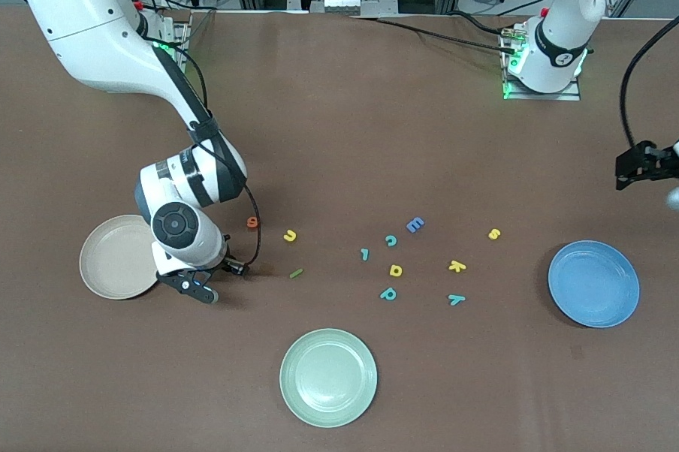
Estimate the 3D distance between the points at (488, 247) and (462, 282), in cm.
10.8
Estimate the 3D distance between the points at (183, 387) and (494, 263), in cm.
73.2
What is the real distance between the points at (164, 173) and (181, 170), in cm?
2.7
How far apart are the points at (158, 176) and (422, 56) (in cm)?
82.8
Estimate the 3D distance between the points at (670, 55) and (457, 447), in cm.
116.8
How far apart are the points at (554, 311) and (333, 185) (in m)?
0.577
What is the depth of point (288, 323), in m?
1.067
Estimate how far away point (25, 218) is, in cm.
114.7
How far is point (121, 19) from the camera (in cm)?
67.3
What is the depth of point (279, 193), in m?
1.173
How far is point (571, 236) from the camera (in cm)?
113.4
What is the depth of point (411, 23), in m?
1.326
